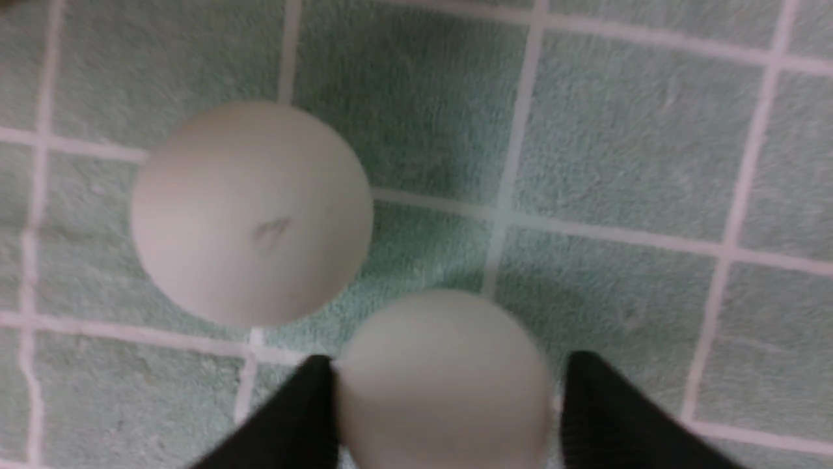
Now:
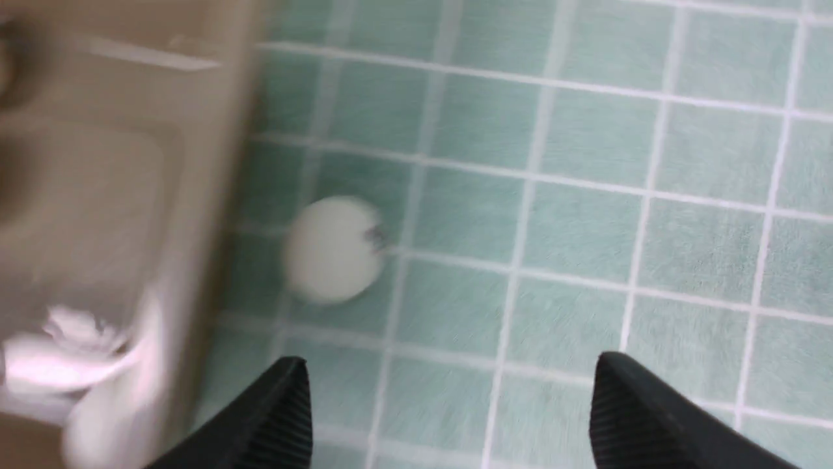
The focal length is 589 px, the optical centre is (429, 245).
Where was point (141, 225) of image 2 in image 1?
out of view
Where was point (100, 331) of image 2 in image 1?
out of view
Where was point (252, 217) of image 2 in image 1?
out of view
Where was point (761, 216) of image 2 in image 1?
out of view
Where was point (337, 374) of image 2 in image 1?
out of view
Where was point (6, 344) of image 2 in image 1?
out of view
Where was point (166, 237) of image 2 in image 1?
out of view
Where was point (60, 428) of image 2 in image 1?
out of view
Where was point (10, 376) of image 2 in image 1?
out of view
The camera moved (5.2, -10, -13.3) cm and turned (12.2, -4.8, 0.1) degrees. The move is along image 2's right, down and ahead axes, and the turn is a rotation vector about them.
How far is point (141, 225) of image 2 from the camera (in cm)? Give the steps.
In image 1: out of view, so can't triangulate
Estimated depth ≈ 26.4 cm
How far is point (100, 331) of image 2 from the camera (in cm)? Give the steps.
In image 1: out of view, so can't triangulate
Estimated depth ≈ 26.3 cm
